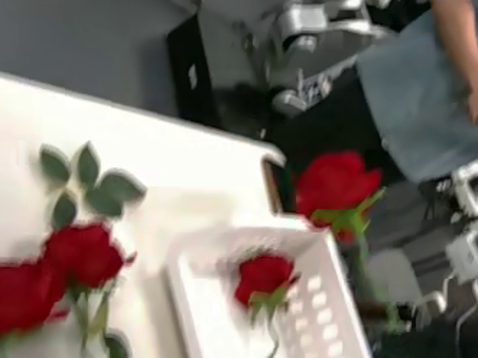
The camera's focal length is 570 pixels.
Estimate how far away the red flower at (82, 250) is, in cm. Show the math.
Actual span: about 6.4 cm
Edges: (63, 228), (109, 281)
Span in the image = sqrt((109 - 63)^2 + (281 - 228)^2) = 70 px
Distance from the camera = focal length * actual span / span in the image = 570 * 6.4 / 70 = 52.1 cm
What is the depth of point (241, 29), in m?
2.858
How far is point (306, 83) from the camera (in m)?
2.331
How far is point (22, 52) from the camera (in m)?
1.704
